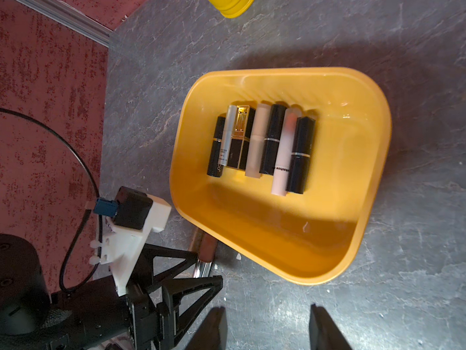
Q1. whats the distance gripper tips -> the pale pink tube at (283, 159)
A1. Looks like 179 millimetres.

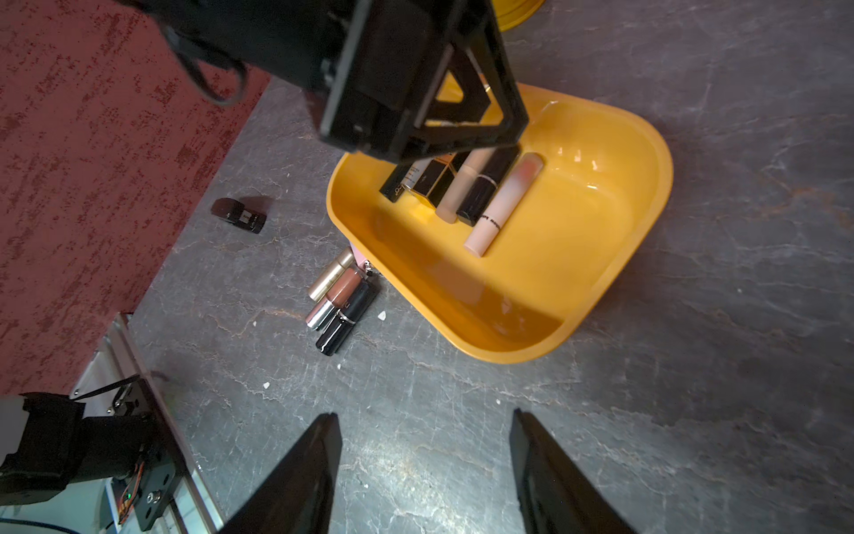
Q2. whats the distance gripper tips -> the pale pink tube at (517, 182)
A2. Looks like 205 millimetres.

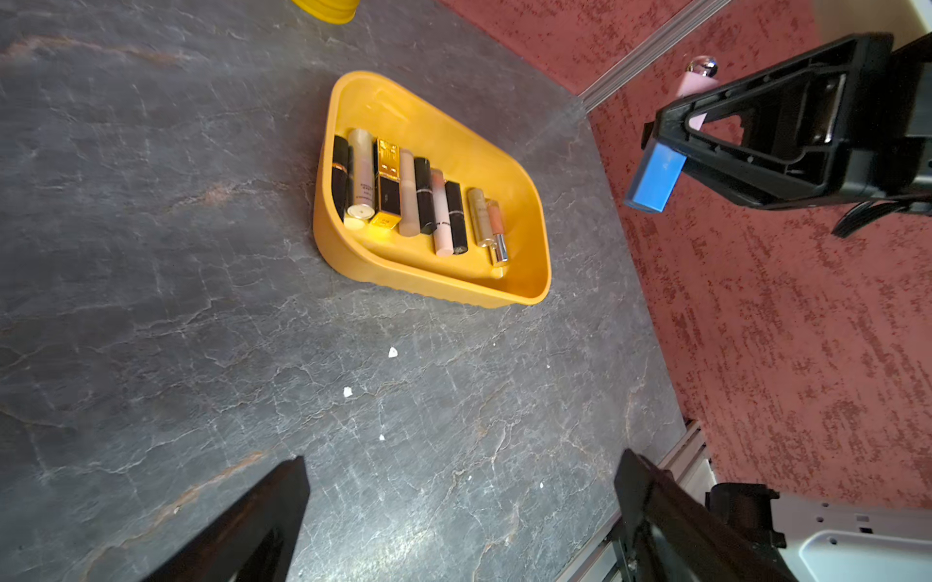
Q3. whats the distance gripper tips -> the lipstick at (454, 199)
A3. Looks like 302 millimetres.

